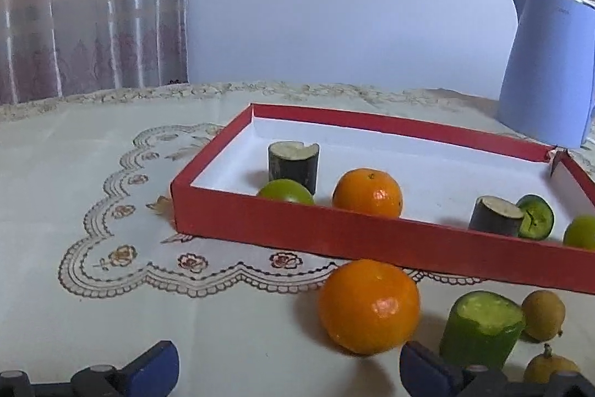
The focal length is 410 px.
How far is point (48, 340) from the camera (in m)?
0.17
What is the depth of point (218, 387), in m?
0.16
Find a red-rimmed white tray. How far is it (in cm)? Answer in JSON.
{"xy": [440, 165], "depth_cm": 35.8}
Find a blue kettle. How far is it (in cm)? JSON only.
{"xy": [550, 103], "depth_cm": 47.1}
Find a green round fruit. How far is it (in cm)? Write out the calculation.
Position in the image: (281, 190)
Opposite edges: (263, 187), (310, 193)
Apparent size = sqrt((310 - 263)^2 + (193 - 187)^2) = 47 px
Physical size ≈ 2.8 cm
Distance = focal length * physical size / apparent size = 410 * 2.8 / 47 = 24.4 cm
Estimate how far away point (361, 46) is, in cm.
106.0
